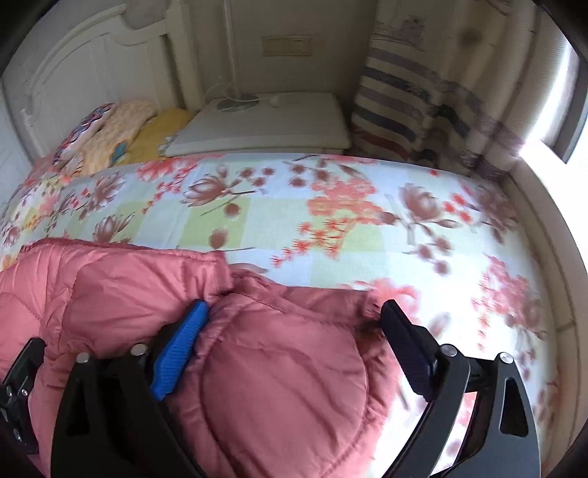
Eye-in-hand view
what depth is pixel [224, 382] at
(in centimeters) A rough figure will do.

Approximately 9 cm.

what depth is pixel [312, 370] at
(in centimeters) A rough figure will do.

Approximately 10 cm.

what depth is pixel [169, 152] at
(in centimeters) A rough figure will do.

Approximately 56 cm.

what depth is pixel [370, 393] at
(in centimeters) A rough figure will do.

Approximately 10 cm.

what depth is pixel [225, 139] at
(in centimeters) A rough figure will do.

Approximately 56 cm.

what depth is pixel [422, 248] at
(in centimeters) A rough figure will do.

Approximately 18 cm.

